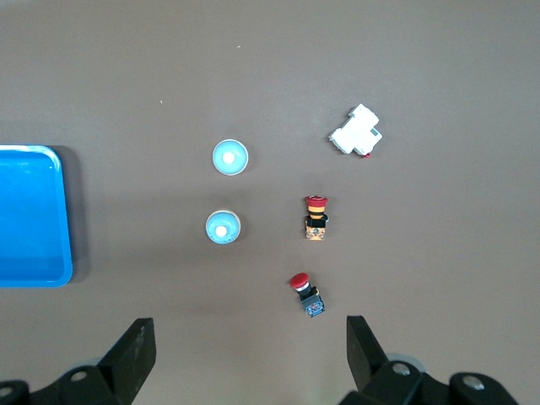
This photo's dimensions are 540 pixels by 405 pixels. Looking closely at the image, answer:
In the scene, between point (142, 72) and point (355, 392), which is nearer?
point (355, 392)

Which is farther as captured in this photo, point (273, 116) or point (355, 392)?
point (273, 116)

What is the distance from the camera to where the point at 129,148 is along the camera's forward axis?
0.59 meters

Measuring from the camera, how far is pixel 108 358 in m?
0.12

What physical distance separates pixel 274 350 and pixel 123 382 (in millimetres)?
589

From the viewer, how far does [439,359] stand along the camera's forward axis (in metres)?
0.66

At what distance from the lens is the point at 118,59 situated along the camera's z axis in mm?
568

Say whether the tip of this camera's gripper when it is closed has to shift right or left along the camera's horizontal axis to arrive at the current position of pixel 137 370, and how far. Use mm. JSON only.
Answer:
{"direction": "left", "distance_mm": 44}

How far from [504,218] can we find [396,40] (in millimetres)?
382

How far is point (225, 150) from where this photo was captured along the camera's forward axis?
56.0 cm

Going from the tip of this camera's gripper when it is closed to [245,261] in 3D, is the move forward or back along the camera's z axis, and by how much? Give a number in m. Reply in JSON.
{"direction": "forward", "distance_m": 0.463}

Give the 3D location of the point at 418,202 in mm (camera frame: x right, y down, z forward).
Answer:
(270, -3, 603)

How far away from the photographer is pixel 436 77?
56.5 centimetres

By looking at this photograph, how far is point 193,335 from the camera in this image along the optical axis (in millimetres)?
654

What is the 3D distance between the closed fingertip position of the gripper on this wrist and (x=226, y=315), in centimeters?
51.5

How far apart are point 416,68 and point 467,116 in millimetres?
127

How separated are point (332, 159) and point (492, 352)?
51.0 cm

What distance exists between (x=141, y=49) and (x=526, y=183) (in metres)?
0.73

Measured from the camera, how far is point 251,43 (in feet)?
1.84

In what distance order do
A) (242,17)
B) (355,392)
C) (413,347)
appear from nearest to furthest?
(355,392), (242,17), (413,347)

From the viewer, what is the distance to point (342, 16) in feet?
1.81

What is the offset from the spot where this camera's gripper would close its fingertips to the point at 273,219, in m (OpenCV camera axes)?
(0.014, -0.030, 0.449)

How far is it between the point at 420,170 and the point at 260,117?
30.7cm

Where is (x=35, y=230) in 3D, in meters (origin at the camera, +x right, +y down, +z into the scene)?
(-0.455, 0.052, 0.620)

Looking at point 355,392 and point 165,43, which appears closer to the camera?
point 355,392

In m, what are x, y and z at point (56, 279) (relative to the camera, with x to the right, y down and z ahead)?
(-0.406, 0.143, 0.608)

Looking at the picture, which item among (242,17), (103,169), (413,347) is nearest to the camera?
(242,17)
